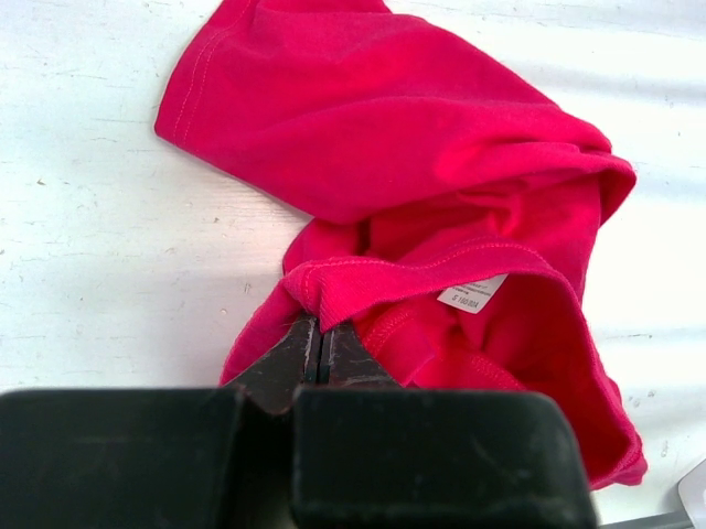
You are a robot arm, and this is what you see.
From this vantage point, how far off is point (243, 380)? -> 8.4 centimeters
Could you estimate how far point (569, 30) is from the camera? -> 30.3 centimeters
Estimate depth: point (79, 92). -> 23.8 centimeters
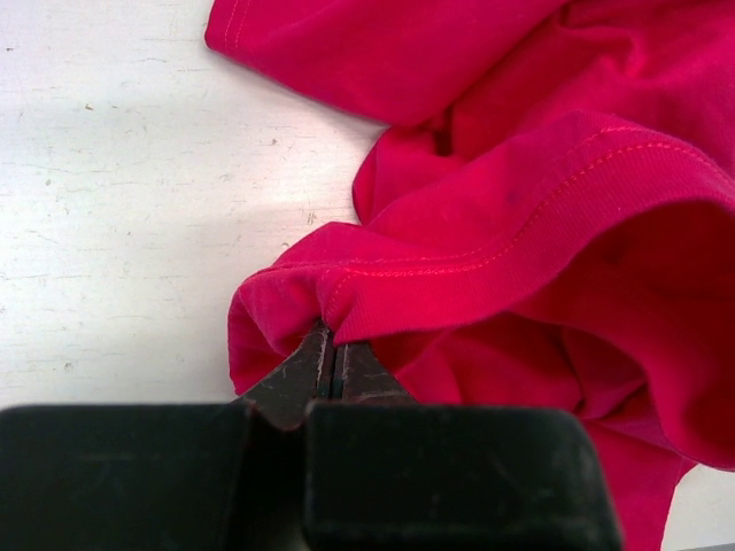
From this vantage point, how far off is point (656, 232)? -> 14.2 centimeters
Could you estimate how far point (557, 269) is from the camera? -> 11.0 centimeters
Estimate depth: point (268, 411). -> 7.6 centimeters
